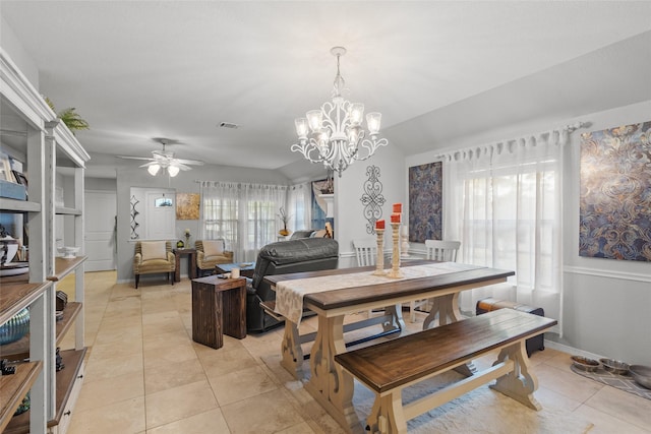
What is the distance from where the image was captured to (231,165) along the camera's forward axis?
6.74 metres

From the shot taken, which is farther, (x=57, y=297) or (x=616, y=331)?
(x=616, y=331)

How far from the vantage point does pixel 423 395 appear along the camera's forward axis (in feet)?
7.13

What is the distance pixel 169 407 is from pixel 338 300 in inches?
56.0

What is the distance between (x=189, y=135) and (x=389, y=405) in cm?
426

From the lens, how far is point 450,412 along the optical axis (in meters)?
1.99

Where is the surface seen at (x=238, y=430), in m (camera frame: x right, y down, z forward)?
(-0.53, 1.29, 1.82)

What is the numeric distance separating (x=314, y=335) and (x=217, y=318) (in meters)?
0.98

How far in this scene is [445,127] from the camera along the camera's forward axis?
376 cm

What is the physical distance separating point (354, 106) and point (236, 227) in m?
5.16

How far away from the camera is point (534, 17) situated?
181 centimetres

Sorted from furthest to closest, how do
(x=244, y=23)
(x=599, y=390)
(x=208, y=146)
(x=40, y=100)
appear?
1. (x=208, y=146)
2. (x=599, y=390)
3. (x=244, y=23)
4. (x=40, y=100)

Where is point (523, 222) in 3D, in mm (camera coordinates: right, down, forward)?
(2098, 54, 3188)

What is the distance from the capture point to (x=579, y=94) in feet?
8.68

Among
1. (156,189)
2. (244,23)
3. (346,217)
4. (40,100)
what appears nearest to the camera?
(40,100)

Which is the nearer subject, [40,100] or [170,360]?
[40,100]

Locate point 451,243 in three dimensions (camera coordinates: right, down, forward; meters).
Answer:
(1.47, 0.31, 3.53)

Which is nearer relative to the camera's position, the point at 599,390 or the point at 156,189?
the point at 599,390

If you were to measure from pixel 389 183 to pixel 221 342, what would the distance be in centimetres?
309

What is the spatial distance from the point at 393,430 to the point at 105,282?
6.60 m

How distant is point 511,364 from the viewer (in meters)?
2.17

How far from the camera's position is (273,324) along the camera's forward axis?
3.37 meters

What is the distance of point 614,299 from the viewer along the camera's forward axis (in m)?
2.62
